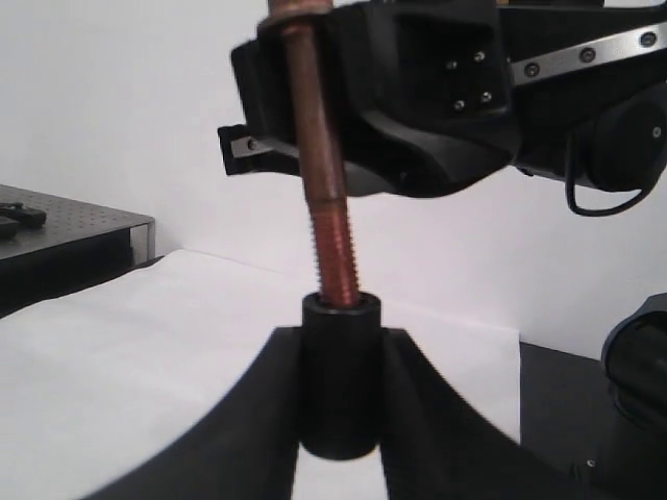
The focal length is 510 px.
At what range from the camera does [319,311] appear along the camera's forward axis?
0.11m

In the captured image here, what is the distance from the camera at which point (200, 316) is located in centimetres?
68.9

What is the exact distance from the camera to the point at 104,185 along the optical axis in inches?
36.59

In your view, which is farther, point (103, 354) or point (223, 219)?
point (223, 219)

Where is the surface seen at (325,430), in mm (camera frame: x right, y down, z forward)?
(-2, 42, 107)

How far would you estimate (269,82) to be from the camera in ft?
0.37

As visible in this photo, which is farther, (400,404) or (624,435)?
(624,435)

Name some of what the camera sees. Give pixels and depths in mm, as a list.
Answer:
- black cylindrical sleeve (341, 380): 105 mm

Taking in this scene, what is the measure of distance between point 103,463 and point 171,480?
0.43 metres

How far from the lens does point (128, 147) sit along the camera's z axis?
89.5cm

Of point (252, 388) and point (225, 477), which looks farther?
point (252, 388)

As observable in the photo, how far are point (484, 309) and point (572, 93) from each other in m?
0.67

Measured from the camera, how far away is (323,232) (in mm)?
109

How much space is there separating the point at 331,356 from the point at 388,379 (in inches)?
0.54

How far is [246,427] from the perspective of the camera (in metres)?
0.08

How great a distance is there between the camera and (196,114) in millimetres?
840

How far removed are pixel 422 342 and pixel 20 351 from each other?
48.1cm

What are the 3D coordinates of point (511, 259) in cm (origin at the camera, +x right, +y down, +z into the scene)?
(26.2, 4.8, 76.4)
